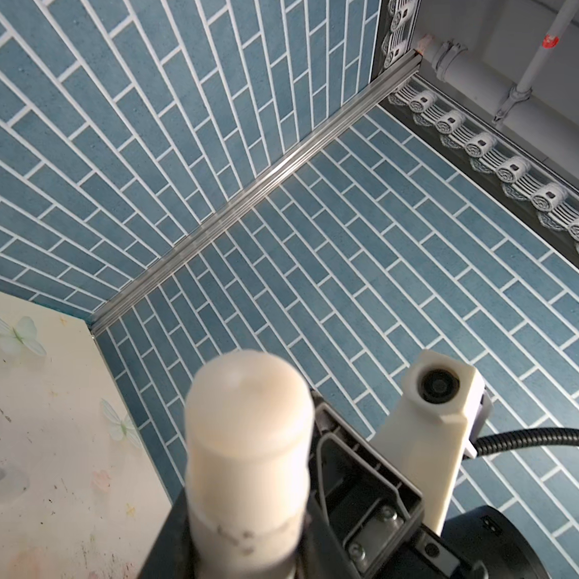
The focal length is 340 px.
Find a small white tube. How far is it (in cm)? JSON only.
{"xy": [249, 415], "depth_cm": 6.2}
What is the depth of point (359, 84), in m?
0.763
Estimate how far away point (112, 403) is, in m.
0.666
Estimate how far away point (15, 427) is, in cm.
44.0
